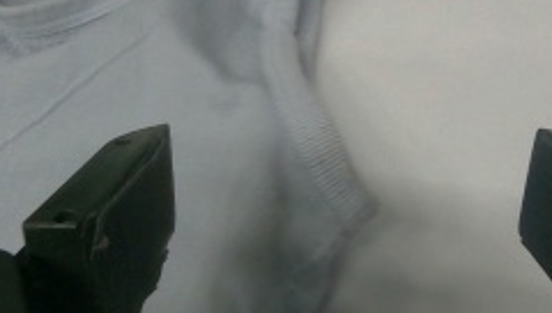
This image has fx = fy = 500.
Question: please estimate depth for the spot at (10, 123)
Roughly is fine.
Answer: 8 in

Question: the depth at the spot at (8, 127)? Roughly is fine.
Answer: 8 in

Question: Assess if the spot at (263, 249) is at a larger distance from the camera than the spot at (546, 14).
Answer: no

